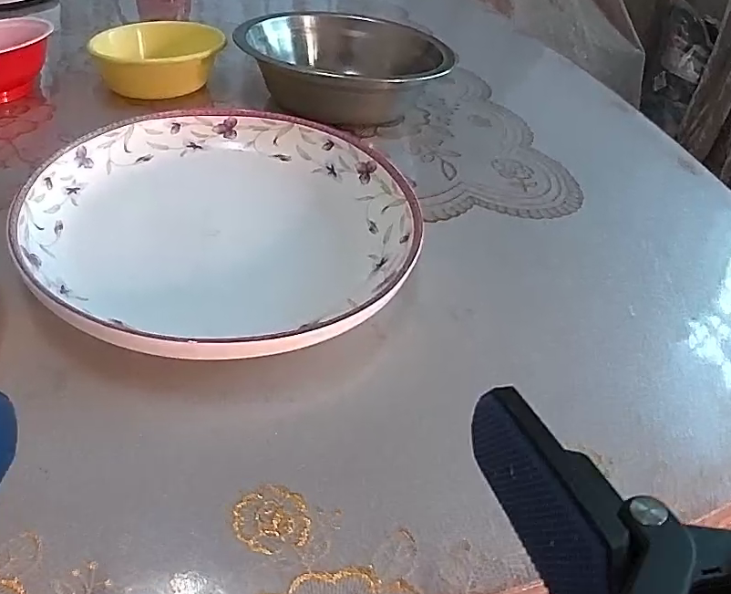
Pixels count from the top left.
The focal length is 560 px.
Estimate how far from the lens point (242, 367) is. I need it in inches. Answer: 8.8 in.
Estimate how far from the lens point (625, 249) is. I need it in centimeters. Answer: 33.3 cm.
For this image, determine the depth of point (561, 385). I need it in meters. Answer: 0.243 m.
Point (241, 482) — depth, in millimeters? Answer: 185 mm.
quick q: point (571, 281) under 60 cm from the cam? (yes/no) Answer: Yes.
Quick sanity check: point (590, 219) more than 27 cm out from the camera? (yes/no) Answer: Yes.
